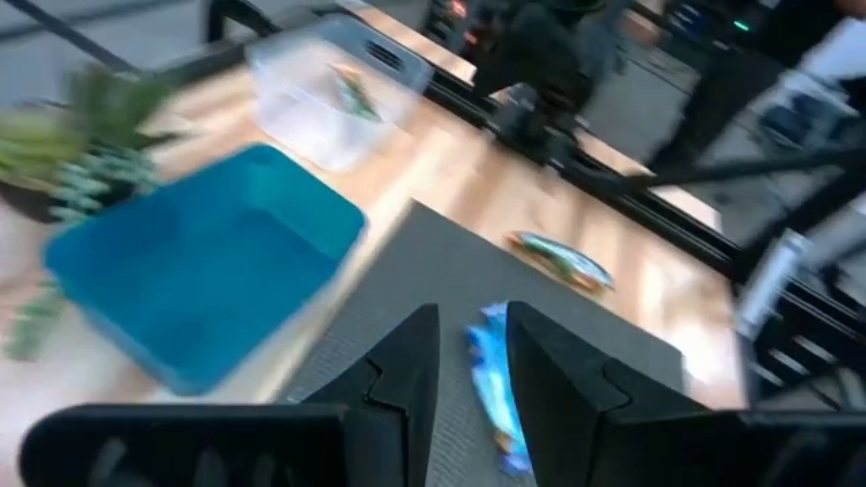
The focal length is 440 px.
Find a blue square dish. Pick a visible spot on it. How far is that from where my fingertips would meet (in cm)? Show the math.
Where the fingertips would meet: at (476, 324), depth ~ 11.0 cm
Blue square dish: at (187, 271), depth ~ 35.1 cm
Ahead = object depth - fingertip depth = 35.1 - 11.0 = 24.1 cm
Right of the fingertips ~ -21.0 cm
Down from the fingertips ~ 0.0 cm
Distance = sqrt(ahead**2 + right**2 + down**2) = sqrt(24.1**2 + (-21.0)**2 + 0.0**2) = 32.0 cm
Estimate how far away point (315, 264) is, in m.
0.40
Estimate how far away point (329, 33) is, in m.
0.59
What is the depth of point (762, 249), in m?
0.61
